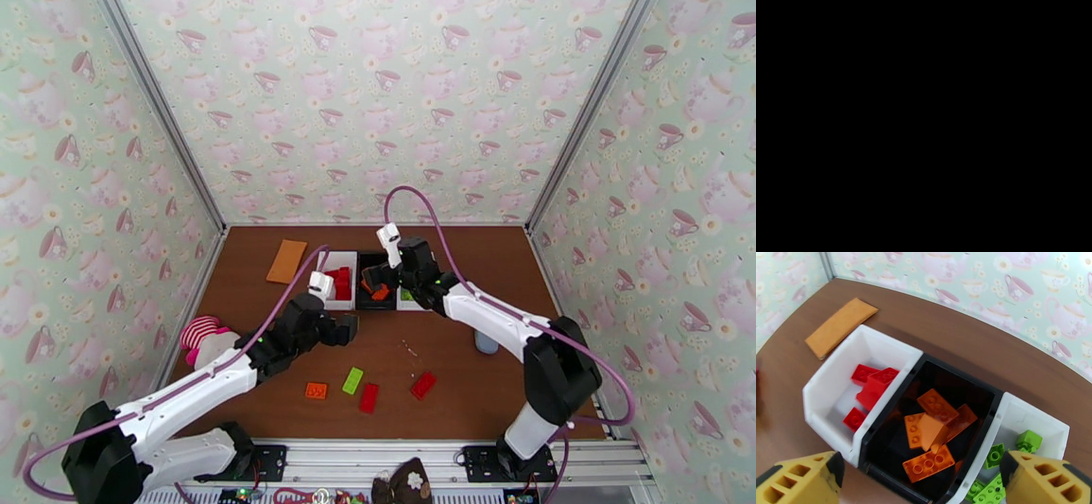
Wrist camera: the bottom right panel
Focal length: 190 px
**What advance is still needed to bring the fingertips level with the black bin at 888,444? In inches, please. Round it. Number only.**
5

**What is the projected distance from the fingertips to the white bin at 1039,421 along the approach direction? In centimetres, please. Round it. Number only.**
10

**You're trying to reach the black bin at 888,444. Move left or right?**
left

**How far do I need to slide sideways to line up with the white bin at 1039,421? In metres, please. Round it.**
right 0.15

